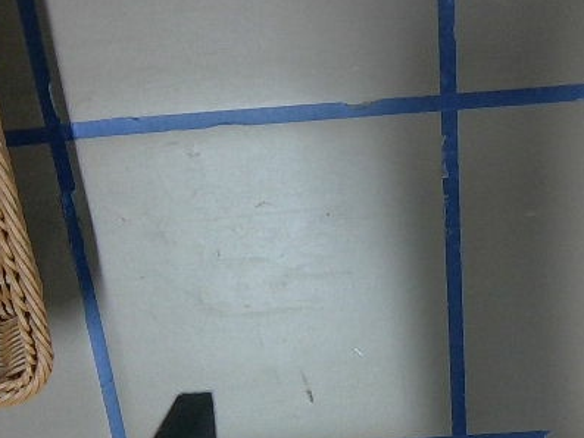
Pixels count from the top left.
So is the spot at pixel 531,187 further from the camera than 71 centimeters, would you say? No.
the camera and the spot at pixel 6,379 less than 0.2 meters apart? No.
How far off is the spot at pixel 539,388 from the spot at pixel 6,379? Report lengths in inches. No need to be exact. Close to 13 inches.
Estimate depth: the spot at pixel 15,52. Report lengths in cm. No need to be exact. 42 centimeters.
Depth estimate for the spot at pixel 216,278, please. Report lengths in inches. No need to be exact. The depth is 18 inches.
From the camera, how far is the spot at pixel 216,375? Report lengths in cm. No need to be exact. That's 47 centimeters.
